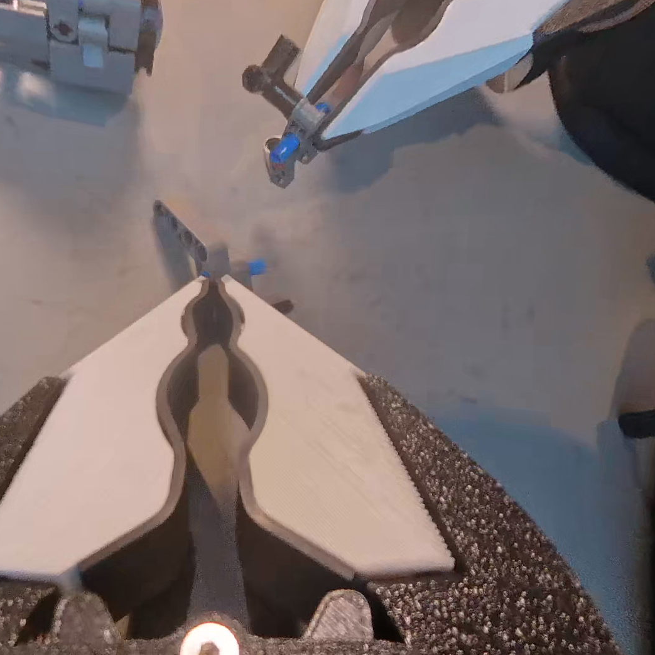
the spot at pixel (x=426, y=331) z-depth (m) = 0.22
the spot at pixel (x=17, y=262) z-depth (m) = 0.13
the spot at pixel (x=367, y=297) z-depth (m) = 0.21
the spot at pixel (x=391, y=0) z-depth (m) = 0.16
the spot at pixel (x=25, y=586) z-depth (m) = 0.06
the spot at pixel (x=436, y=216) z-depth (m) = 0.25
